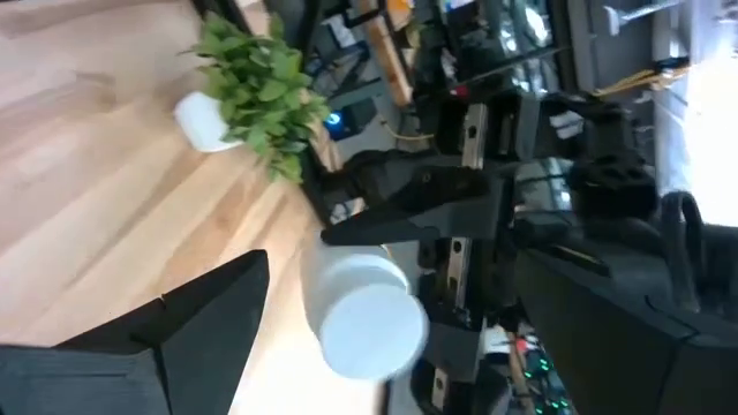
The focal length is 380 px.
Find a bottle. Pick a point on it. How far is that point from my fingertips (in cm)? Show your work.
Where the fingertips would meet: pixel (402, 269), depth ≈ 10.9 cm
Bottle: pixel (364, 312), depth ≈ 12.2 cm
Ahead = object depth - fingertip depth = 12.2 - 10.9 = 1.3 cm
Right of the fingertips ≈ -1.1 cm
Down from the fingertips ≈ 1.7 cm
Total distance = √(ahead² + right² + down²) = √(1.3² + (-1.1)² + 1.7²) = 2.4 cm
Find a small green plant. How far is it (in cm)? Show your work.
Pixel: (257, 81)
Edge pixels: (222, 114), (301, 72)
Apparent size = √((301 - 222)² + (114 - 72)²) = 89 px
Real size ≈ 8.2 cm
Distance = focal length · real size / apparent size = 380 · 8.2 / 89 = 35.0 cm
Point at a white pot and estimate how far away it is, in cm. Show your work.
Pixel: (203, 126)
Edge pixels: (189, 95), (220, 150)
Apparent size = √((220 - 189)² + (150 - 95)²) = 63 px
Real size ≈ 6.5 cm
Distance = focal length · real size / apparent size = 380 · 6.5 / 63 = 39.2 cm
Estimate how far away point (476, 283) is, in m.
0.20
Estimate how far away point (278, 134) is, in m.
0.36
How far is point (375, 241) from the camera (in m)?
0.16
